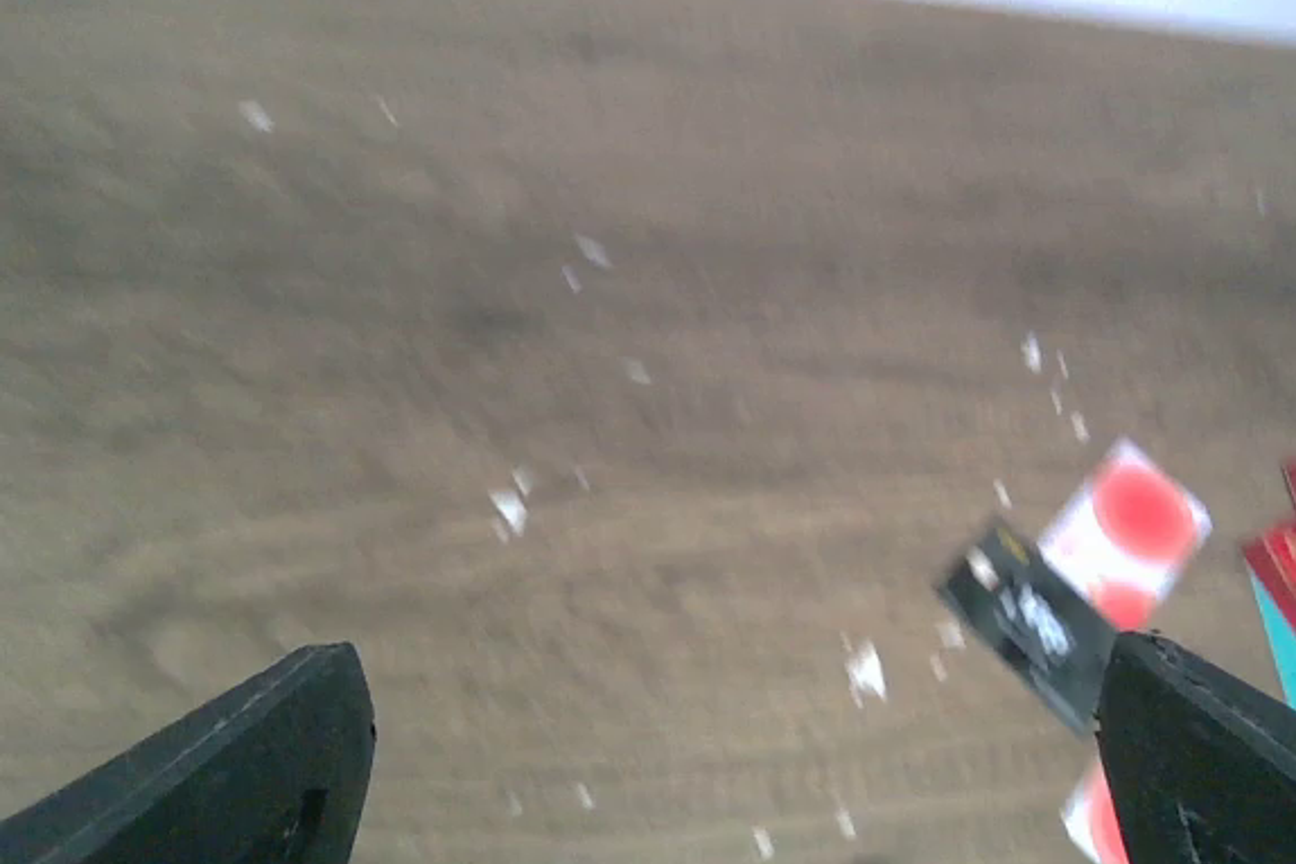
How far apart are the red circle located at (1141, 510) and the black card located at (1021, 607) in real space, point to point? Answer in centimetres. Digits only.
8.8

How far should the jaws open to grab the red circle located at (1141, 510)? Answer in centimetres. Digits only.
5.4

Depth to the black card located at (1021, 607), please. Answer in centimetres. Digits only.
39.4

